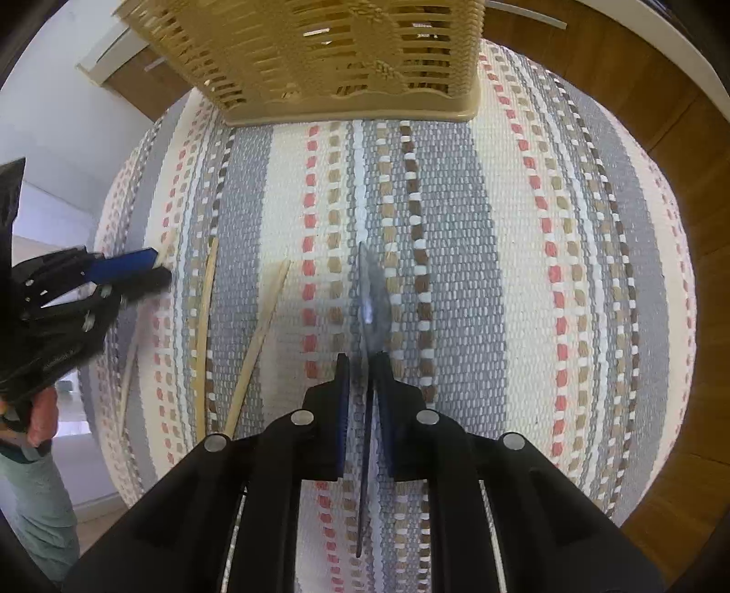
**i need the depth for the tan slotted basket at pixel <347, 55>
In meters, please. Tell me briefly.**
Estimated at 0.10 m.

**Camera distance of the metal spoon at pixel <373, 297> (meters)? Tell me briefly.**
Around 0.13 m.

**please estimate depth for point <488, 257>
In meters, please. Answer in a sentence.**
I'd estimate 0.12 m.

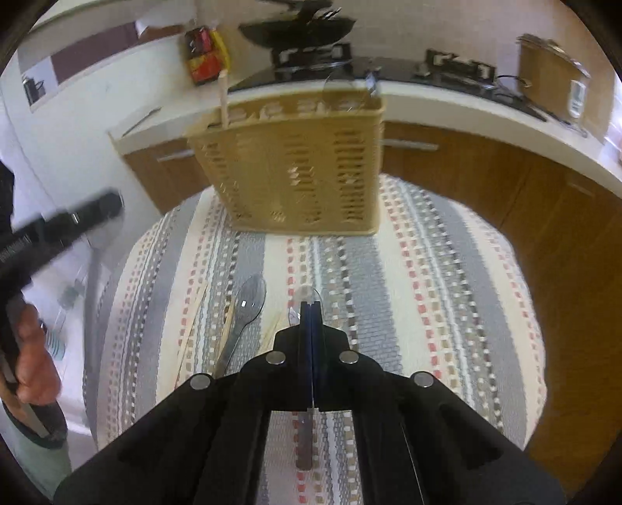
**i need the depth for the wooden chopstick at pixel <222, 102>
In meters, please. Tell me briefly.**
Estimated at 0.15 m.

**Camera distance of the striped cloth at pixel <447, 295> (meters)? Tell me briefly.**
Around 0.21 m.

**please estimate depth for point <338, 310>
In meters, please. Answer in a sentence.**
I'd estimate 0.22 m.

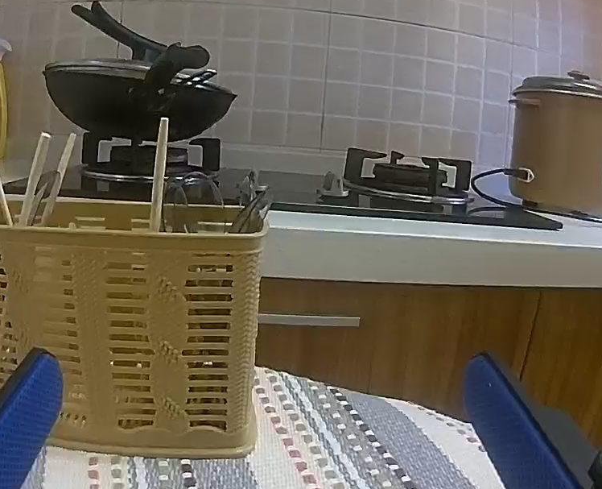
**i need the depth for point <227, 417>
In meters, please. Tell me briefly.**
Estimated at 0.28 m.

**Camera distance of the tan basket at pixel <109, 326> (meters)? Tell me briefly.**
Around 0.25 m.

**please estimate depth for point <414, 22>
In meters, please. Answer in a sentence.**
I'd estimate 1.00 m.

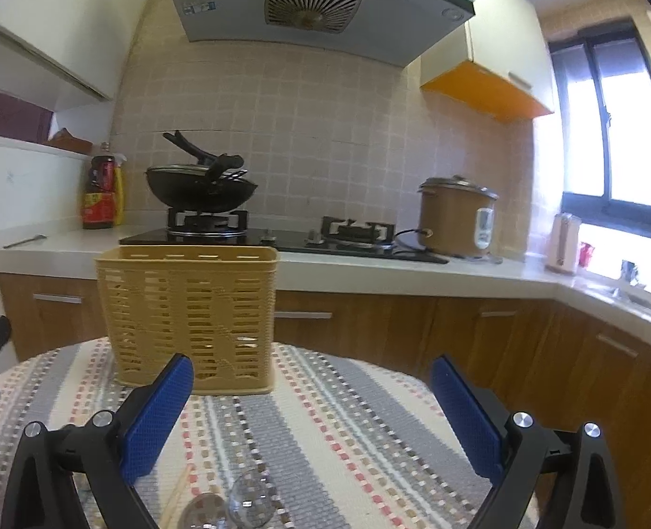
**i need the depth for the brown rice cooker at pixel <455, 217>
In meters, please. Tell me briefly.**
Estimated at 0.82 m.

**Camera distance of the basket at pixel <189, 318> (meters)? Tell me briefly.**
Around 0.24 m.

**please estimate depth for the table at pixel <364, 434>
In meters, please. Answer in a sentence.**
I'd estimate 0.23 m.

